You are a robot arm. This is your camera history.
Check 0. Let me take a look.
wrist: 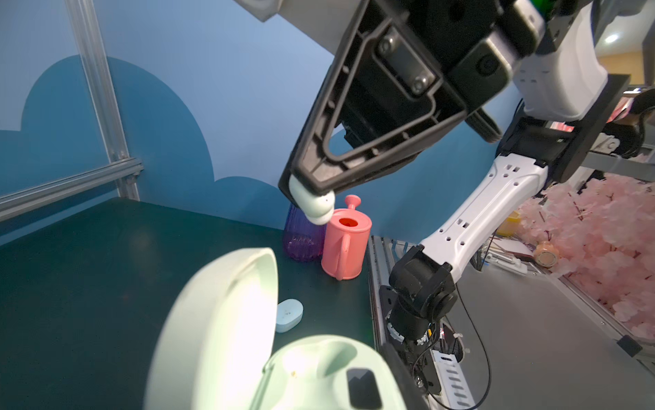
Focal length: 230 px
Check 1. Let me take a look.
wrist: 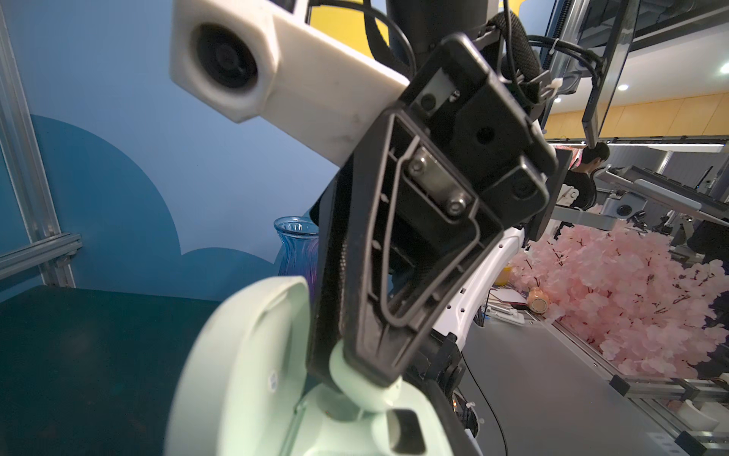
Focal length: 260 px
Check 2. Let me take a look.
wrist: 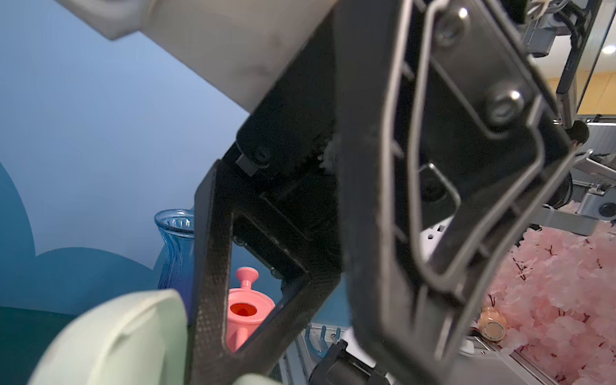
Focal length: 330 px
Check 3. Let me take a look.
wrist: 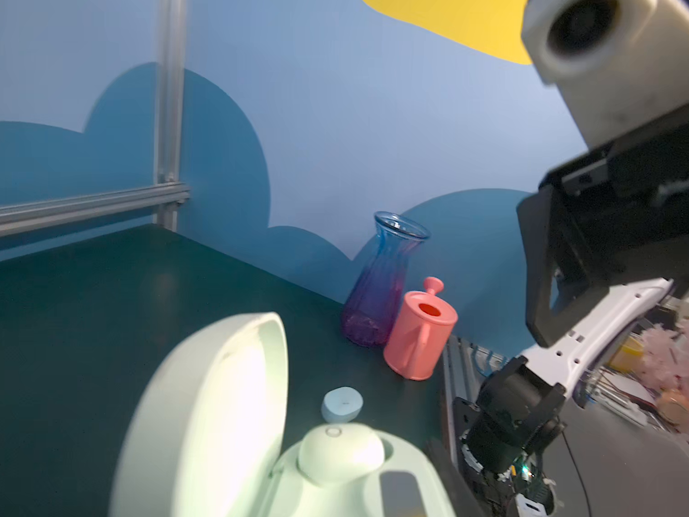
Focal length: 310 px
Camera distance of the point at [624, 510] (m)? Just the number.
0.416

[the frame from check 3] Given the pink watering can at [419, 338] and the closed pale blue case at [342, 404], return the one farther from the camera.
pink watering can

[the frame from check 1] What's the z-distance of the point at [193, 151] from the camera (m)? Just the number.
0.528

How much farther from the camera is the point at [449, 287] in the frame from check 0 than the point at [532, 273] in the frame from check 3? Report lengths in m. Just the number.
0.180

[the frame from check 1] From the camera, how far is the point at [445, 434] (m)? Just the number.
0.069

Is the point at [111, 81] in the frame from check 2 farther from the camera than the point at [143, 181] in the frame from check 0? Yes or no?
No

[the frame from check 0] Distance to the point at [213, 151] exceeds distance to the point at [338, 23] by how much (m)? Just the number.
0.495

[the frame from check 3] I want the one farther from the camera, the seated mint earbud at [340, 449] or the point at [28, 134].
point at [28, 134]

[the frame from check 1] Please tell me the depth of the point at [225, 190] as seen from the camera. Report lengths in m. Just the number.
0.563

